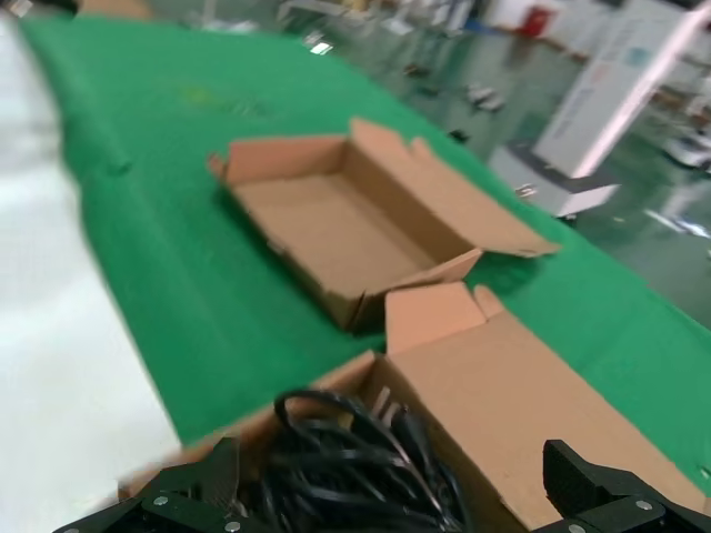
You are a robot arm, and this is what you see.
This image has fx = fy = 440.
Q1. How far into the scene is point <471, 62>, counting from the camera? Roughly is fine. Reply in plain English.
A1. Its depth is about 196 inches.

Q2. So how far away from us is point <86, 127> in this picture? Roughly is fine. Reply in plain English.
A2. Close to 18 inches.

Q3. Report the depth value at point <282, 480>. Roughly is fine. Reply in plain English.
A3. 9 inches or so.

Q4. I need to know: is point <464, 293> nearer the camera than point <373, 27> is?
A4. yes

